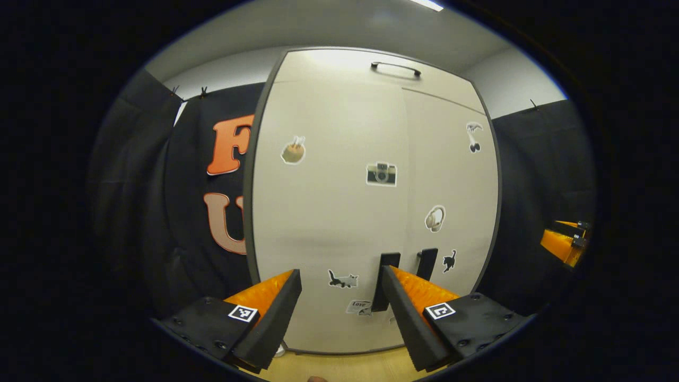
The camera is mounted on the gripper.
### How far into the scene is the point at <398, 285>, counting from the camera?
110 mm.

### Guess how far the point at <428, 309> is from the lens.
65 mm.

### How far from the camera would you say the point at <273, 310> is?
75 mm.

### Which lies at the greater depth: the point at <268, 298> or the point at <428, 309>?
The point at <268, 298>.

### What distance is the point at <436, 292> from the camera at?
88 mm.

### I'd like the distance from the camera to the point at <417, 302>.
81 mm.

